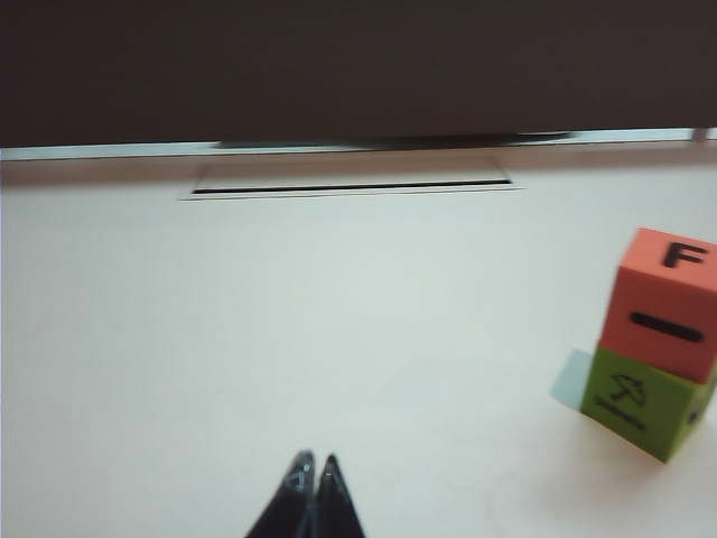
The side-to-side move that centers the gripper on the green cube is 154mm right.
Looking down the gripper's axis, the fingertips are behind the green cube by 134mm.
